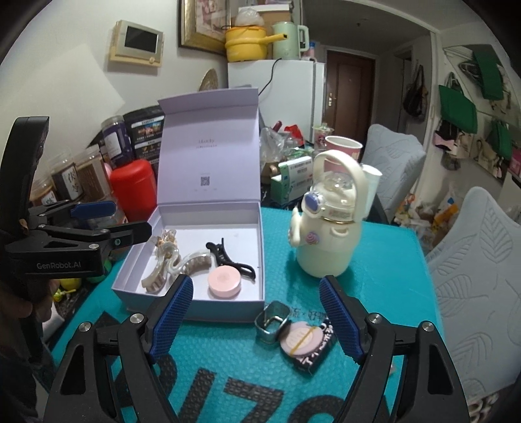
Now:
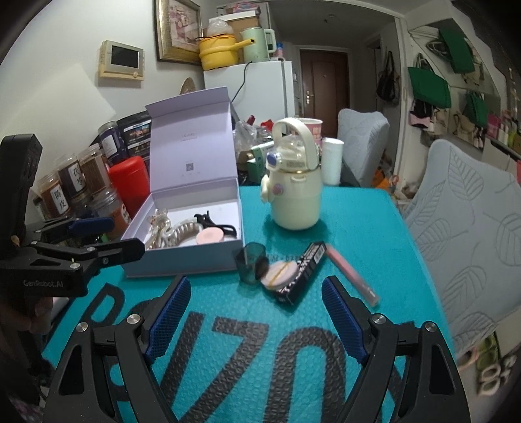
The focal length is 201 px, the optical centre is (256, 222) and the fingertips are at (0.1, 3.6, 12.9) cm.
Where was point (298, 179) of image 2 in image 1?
[340, 233]
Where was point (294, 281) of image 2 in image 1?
[317, 352]
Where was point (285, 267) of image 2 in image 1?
[310, 334]
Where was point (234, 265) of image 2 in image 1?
[251, 319]
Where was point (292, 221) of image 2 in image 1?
[320, 268]
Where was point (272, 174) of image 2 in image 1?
[307, 217]
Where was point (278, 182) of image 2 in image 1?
[314, 230]
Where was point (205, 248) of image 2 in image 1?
[221, 304]
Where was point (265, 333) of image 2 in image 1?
[279, 399]
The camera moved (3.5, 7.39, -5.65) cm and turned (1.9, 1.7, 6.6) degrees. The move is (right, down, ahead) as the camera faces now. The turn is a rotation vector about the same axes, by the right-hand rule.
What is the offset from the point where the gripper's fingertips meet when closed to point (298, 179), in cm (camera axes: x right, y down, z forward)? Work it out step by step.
In image 1: (340, 233)
Lens distortion: small
Corrected for the turn = (340, 233) rotated by (-1.9, -1.7, -6.6) degrees = (334, 230)
Disparity in y = 230 - 179 = 51 px
Pixels from centre = 230 - 222 = 8 px
Depth = (focal length * move down - pixels from centre * move ahead) / disparity = (201 * 7.39 - 8 * (-5.65)) / 51 = (1485.39 - (-45.2)) / 51 = 1530.59 / 51 = 30.0 cm
Right of the camera ~ 6.5 cm
Down from the camera ~ -6.6 cm
Offset = (right, down, depth) - fingertips = (6.5, -6.6, 30.0) - (0.1, 3.6, 12.9) = (6.4, -10.2, 17.1) cm
Between the fingers? no
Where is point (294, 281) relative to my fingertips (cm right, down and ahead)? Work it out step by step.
In image 1: (317, 352)
Lens distortion: too large to triangulate
Depth ~ 24.3 cm
Right of the camera ~ 4.8 cm
Down from the camera ~ 7.5 cm
Offset = (right, down, depth) - fingertips = (4.8, 7.5, 24.3) - (0.1, 3.6, 12.9) = (4.7, 3.9, 11.4) cm
Between the fingers? no
